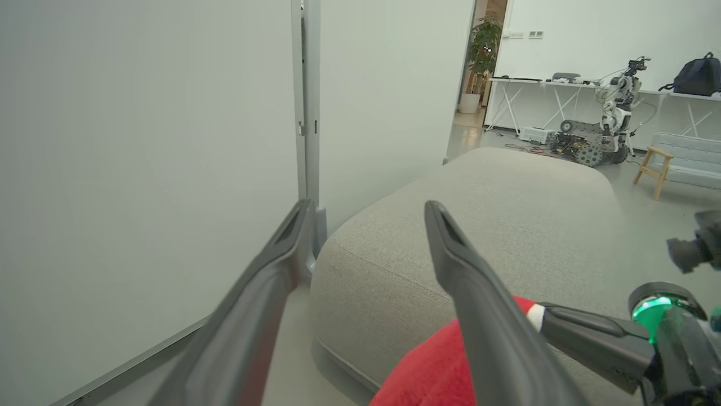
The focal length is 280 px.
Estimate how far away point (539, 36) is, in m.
3.32
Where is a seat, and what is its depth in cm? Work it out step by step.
Pixel: (507, 213)
Endpoints: (309, 302), (622, 214)
Apparent span = sqrt((622 - 309)**2 + (302 - 214)**2) = 325 px
Actual span ~ 71.9 cm
Distance from the camera = focal length * actual span / apparent span = 280 * 71.9 / 325 = 61.9 cm
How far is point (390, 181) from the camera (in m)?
1.14
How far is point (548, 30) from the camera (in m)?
3.23
